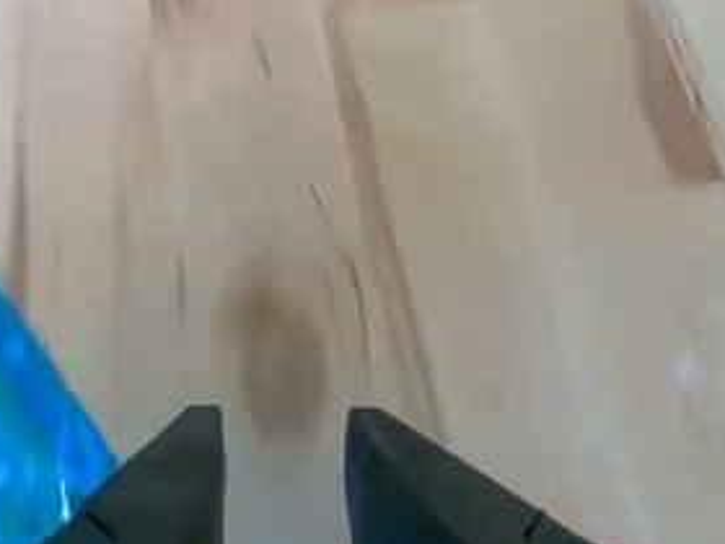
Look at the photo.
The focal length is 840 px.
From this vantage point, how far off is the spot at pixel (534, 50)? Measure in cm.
22.9 cm
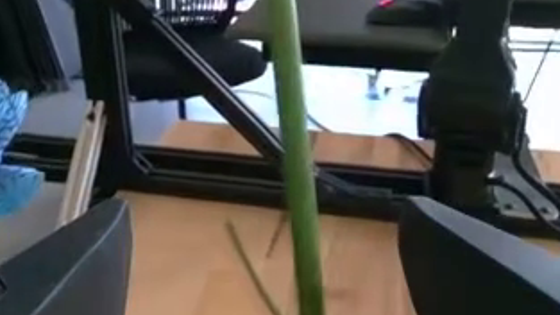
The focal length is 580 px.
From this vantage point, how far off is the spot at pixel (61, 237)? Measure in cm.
8.5 cm
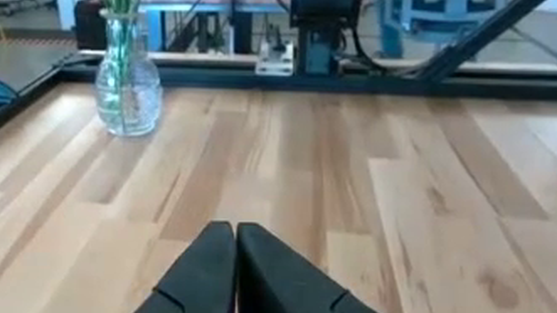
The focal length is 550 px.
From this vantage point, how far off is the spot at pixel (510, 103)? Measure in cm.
73.8 cm
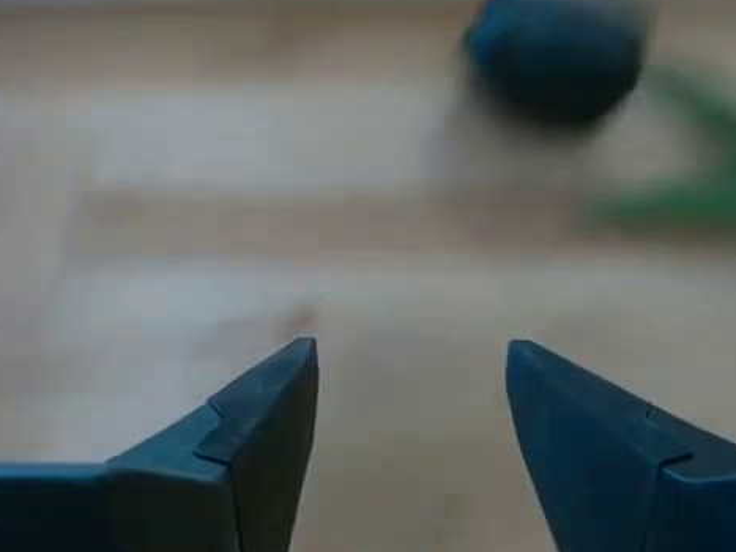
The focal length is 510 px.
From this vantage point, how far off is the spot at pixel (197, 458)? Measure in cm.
6.0 cm
